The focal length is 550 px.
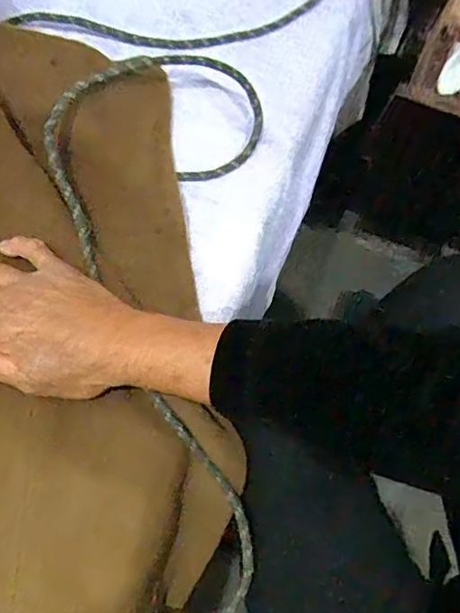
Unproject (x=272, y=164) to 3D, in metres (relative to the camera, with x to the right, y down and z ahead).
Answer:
(0.031, -0.116, 0.482)

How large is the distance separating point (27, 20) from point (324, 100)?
275 mm

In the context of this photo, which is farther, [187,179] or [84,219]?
[187,179]

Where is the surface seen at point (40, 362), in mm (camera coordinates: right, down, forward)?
(-126, 37, 344)

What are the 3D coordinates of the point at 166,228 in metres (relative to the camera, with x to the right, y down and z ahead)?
(-0.051, -0.059, 0.427)

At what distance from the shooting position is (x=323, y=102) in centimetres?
54.1

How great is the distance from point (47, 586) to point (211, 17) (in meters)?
0.492

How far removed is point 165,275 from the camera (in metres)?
0.421

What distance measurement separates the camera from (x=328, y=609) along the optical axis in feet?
1.232

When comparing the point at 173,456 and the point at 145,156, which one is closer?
the point at 173,456

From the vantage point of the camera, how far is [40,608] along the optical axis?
0.316 metres

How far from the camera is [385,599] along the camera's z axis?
0.367 m

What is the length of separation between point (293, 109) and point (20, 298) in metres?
0.294

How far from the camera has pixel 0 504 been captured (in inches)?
13.12

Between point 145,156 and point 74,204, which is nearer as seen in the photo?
point 74,204

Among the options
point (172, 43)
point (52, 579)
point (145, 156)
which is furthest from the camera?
point (172, 43)

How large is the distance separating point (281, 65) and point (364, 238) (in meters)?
0.562

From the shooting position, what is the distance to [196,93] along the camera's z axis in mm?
488

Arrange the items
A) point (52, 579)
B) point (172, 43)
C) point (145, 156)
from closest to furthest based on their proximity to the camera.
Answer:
point (52, 579), point (145, 156), point (172, 43)

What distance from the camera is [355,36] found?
58.7 cm

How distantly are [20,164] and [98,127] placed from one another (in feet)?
0.224

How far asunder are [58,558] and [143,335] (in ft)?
0.509

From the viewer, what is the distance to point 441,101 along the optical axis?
618mm
